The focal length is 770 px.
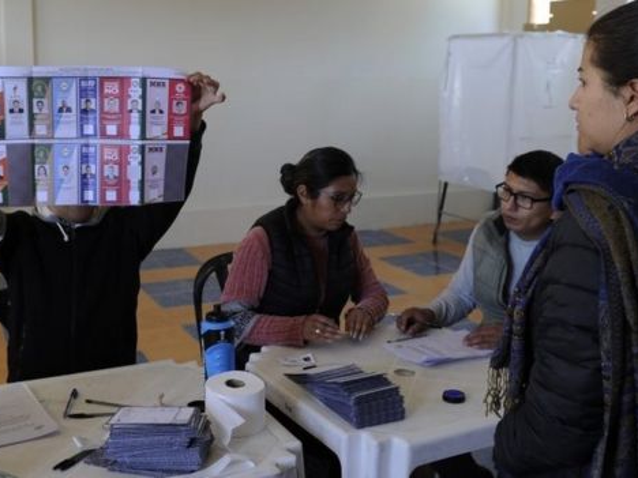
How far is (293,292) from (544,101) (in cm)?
419

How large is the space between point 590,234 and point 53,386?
50.8 inches

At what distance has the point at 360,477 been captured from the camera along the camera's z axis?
152 centimetres

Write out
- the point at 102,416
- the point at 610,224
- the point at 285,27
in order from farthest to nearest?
1. the point at 285,27
2. the point at 102,416
3. the point at 610,224

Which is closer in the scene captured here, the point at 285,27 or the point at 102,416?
the point at 102,416

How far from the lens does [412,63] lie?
23.0ft

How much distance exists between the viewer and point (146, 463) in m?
1.38

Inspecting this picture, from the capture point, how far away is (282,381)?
179 cm

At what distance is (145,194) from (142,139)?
13 cm

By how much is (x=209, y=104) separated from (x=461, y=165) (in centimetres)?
456

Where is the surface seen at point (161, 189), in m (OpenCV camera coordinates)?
(-0.39, -0.12, 1.92)

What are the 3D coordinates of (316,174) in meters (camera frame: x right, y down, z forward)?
(-0.01, -0.19, 2.32)

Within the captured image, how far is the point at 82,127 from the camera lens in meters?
1.80

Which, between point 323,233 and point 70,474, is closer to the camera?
point 70,474

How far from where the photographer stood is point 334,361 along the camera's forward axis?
1.96 m

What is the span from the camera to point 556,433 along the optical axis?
109 cm

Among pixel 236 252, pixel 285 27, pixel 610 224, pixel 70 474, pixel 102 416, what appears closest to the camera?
pixel 610 224

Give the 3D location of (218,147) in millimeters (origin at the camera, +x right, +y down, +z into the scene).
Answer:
(-824, -752, 6321)

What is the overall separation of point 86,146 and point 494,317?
1.32 meters

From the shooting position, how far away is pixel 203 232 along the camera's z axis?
6.33m

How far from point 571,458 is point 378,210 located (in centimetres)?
603

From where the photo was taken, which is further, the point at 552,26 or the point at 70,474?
the point at 552,26

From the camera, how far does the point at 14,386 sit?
1.77m
